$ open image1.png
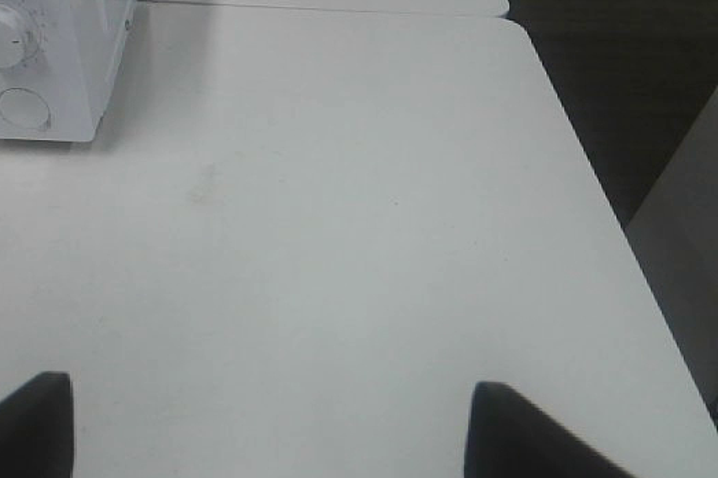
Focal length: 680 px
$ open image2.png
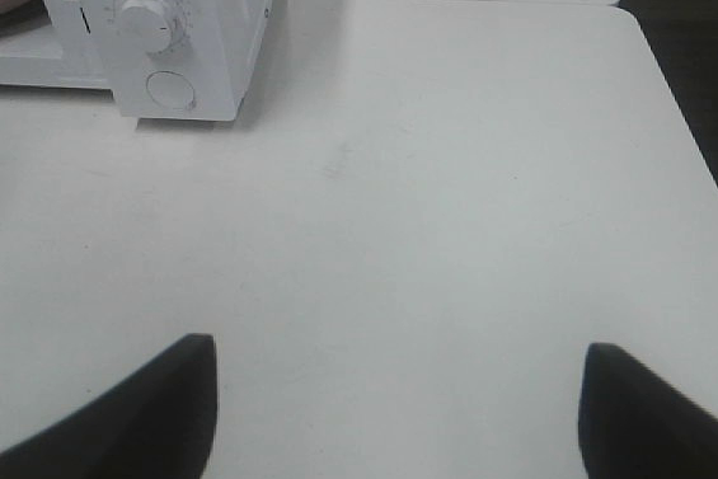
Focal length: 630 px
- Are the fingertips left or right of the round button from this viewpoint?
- right
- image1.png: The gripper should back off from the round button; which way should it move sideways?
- right
